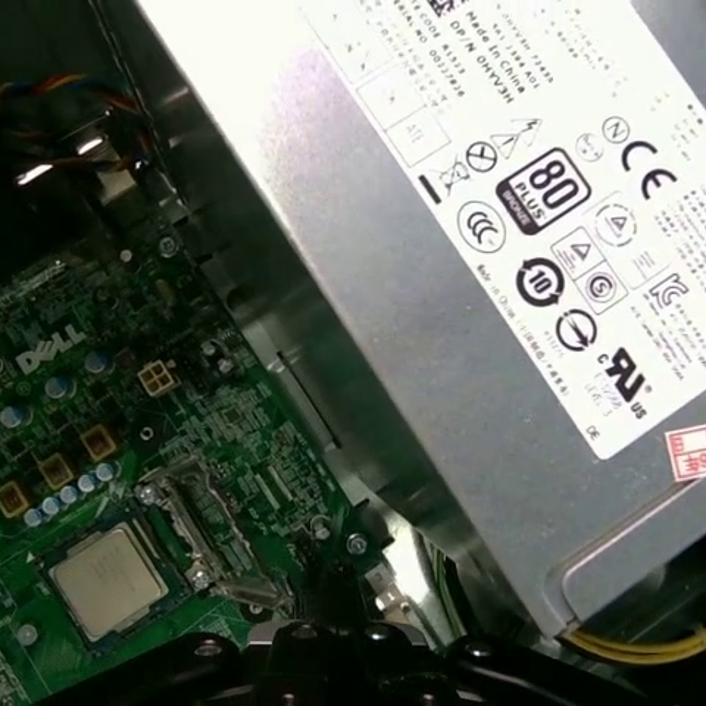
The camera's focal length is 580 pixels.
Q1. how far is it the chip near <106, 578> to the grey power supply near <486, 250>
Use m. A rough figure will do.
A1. 0.18 m.

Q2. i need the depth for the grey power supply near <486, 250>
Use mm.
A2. 80 mm.

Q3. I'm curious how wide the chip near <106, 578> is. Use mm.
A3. 33 mm.

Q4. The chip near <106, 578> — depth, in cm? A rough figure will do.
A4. 21 cm.

